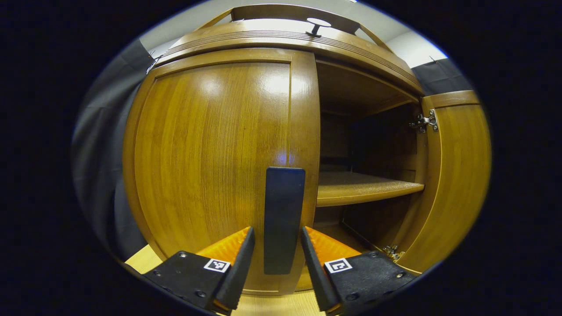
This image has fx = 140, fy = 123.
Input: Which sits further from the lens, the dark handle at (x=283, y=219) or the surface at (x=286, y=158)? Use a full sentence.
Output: Between the surface at (x=286, y=158) and the dark handle at (x=283, y=219), the greater distance from the camera belongs to the surface at (x=286, y=158).
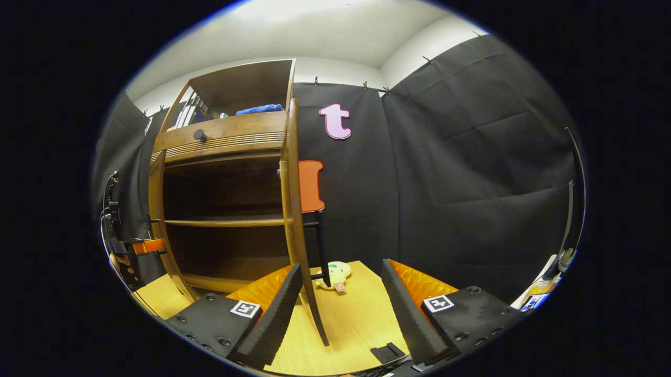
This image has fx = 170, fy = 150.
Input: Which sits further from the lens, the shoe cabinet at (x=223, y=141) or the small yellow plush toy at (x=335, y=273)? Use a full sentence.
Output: Between the small yellow plush toy at (x=335, y=273) and the shoe cabinet at (x=223, y=141), the greater distance from the camera belongs to the small yellow plush toy.
